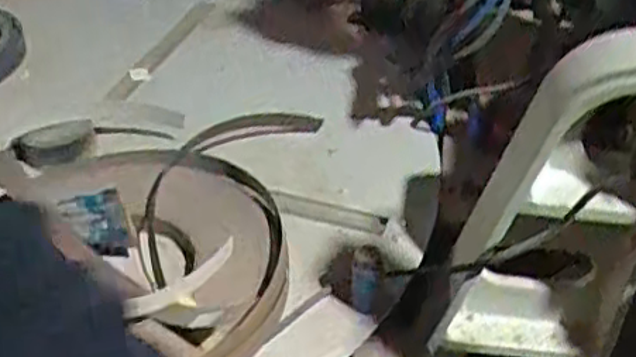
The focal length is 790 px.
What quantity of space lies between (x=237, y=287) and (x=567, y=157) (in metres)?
0.269

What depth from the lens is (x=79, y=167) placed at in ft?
2.350

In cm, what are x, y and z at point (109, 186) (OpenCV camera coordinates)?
(-18.4, 0.8, 71.3)

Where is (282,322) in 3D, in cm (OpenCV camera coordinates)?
(-2.8, 11.4, 62.8)

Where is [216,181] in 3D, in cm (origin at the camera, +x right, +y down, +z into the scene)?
(-9.0, 0.3, 70.9)

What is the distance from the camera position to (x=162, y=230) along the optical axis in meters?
0.715

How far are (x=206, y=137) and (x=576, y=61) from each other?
36.3cm

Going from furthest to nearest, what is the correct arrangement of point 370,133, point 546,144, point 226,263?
point 370,133, point 226,263, point 546,144

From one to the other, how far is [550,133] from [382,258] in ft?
0.572

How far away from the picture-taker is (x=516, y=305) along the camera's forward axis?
26.84 inches

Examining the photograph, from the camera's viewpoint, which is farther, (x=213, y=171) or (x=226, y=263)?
(x=213, y=171)

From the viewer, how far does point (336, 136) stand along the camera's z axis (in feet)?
2.570

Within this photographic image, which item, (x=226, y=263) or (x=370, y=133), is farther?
(x=370, y=133)

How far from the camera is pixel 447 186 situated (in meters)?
0.741

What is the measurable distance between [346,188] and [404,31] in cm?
40.2

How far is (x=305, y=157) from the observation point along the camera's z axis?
84.0cm

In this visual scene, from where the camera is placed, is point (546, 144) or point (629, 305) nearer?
point (546, 144)

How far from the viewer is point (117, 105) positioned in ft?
2.573

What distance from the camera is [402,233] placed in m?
0.704

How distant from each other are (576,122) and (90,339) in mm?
343

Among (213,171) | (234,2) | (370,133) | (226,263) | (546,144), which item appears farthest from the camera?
(234,2)

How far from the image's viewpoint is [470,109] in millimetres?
763

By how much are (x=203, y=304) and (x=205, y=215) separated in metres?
0.144
